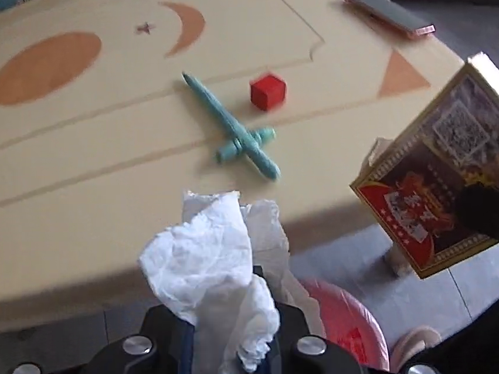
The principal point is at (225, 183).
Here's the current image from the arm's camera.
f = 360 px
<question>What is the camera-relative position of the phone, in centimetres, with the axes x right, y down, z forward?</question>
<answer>(27.9, -29.4, 51.0)</answer>
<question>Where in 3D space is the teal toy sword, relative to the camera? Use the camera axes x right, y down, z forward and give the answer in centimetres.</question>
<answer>(1.1, -5.6, 36.9)</answer>
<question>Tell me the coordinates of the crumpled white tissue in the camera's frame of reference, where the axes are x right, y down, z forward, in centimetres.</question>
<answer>(-0.3, 2.5, 8.9)</answer>
